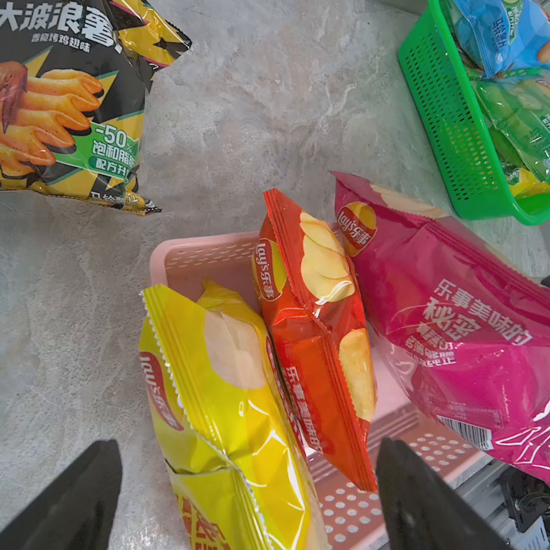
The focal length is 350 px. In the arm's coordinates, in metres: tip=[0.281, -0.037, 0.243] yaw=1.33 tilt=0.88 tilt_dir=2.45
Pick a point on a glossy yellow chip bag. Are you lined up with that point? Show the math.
Glossy yellow chip bag: at (214, 414)
Spot straight below the gripper: (180, 421)
Gap right in the image ≈ 0.012 m
Gap up in the image ≈ 0.003 m
Image right, in the arm's axes = (cos(yaw), sin(yaw)) = (cos(1.33), sin(1.33)) = (0.238, 0.971)
Image up, in the arm's axes = (-sin(yaw), cos(yaw)) = (-0.971, 0.238)
Move = gap right × image right + gap up × image up = 0.012 × (0.238, 0.971) + 0.003 × (-0.971, 0.238) = (0.000, 0.012) m
New position = tip + move = (0.281, -0.037) + (0.000, 0.012) = (0.281, -0.025) m
Length of the move = √(0.000² + 0.012²) = 0.012 m
Lined up (within 0.02 m)? 0.012 < 0.02, so yes
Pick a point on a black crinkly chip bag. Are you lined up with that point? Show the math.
Black crinkly chip bag: at (48, 90)
Spot straight below the gripper: (180, 421)
Gap right in the image ≈ -0.080 m
Gap up in the image ≈ 0.193 m
Image right, in the arm's axes = (cos(yaw), sin(yaw)) = (cos(1.33), sin(1.33)) = (0.238, 0.971)
Image up, in the arm's axes = (-sin(yaw), cos(yaw)) = (-0.971, 0.238)
Move = gap right × image right + gap up × image up = -0.080 × (0.238, 0.971) + 0.193 × (-0.971, 0.238) = (-0.206, -0.032) m
New position = tip + move = (0.281, -0.037) + (-0.206, -0.032) = (0.075, -0.069) m
Length of the move = √((-0.206)² + (-0.032)²) = 0.208 m
Lined up (within 0.02 m)? 0.208 ≥ 0.02, so no
